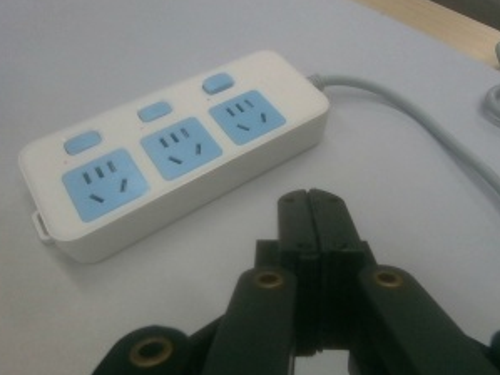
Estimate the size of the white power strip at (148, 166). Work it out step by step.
True size ≈ 16.8 cm
Endpoints: (35, 213), (323, 96)
Size in the image = √((323 - 35)² + (213 - 96)²) = 311 px
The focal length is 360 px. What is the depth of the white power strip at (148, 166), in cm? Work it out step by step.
Distance from the camera = focal length × true size / size in the image = 360 × 16.8 / 311 = 19.4 cm
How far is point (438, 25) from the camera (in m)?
0.356
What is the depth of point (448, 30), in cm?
35.2
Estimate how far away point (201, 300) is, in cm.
18.2
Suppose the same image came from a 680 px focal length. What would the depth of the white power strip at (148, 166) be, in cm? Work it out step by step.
Distance from the camera = focal length × true size / size in the image = 680 × 16.8 / 311 = 36.7 cm
